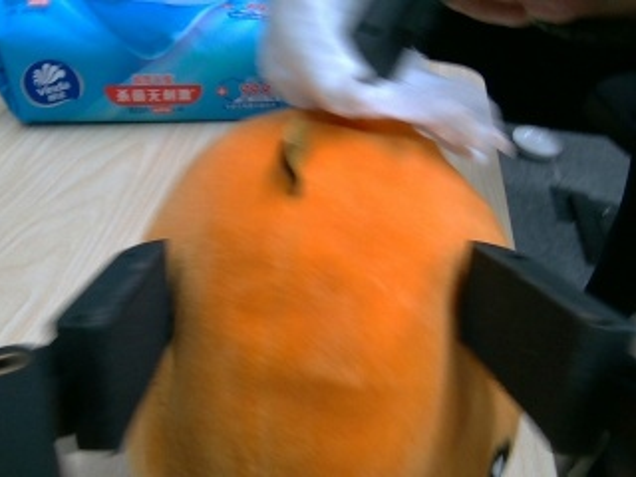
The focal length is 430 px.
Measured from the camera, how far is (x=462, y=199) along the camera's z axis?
0.335 ft

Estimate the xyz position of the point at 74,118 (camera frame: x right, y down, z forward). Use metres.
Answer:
(-0.161, -0.080, 0.271)

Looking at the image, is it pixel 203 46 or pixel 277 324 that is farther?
pixel 203 46

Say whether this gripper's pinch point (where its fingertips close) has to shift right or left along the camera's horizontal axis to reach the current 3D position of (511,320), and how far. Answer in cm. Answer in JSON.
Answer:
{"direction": "right", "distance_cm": 3.7}

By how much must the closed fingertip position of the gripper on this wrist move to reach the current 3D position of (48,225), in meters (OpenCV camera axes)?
(-0.142, -0.014, 0.102)

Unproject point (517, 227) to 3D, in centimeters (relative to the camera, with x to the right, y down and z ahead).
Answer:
(55.0, -3.0, 125.0)

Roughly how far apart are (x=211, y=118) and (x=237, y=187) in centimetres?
21.1

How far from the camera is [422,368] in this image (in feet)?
0.308

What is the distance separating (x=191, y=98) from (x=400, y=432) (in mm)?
256

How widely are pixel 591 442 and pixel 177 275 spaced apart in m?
0.078

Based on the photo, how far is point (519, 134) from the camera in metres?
1.517

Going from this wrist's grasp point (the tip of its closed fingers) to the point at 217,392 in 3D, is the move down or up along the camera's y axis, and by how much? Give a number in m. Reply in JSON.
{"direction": "down", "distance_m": 0.022}

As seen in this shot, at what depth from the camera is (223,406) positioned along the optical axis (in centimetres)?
7.9

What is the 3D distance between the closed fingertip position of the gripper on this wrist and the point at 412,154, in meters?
0.039

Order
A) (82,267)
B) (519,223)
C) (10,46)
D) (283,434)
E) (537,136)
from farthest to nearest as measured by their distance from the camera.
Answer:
(537,136)
(519,223)
(10,46)
(82,267)
(283,434)

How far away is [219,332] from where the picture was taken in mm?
81

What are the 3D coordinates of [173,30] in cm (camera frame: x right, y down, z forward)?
(-8.9, -12.7, 25.7)

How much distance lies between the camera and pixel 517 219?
127.3 cm

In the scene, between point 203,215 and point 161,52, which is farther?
point 161,52

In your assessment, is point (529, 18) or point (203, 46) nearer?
point (529, 18)

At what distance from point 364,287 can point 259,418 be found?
0.036 metres

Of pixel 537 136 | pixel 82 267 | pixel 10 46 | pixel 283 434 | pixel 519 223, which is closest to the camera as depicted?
pixel 283 434

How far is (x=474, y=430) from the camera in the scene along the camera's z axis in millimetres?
93

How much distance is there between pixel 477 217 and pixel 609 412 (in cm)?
4.6

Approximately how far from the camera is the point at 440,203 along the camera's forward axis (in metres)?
0.099

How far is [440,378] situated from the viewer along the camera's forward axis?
0.284 feet

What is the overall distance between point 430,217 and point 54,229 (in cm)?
20.2
